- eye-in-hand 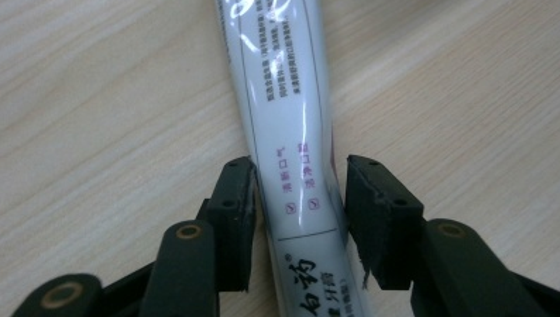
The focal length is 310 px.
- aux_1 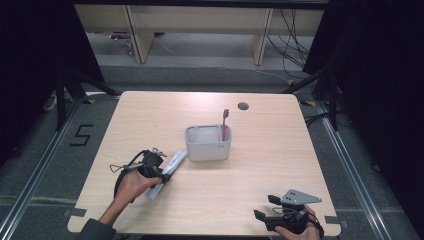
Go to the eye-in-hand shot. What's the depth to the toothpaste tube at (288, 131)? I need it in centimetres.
Around 8.8 cm.
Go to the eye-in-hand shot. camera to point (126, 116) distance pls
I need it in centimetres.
Around 11.9 cm.
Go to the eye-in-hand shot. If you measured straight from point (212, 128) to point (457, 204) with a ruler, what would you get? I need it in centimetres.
Around 10.3 cm.
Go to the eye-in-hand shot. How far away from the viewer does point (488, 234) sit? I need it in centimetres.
Around 12.2 cm.
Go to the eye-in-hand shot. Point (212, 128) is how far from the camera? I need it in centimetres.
Around 12.1 cm.
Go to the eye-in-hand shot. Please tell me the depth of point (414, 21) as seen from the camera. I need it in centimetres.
Around 13.5 cm.
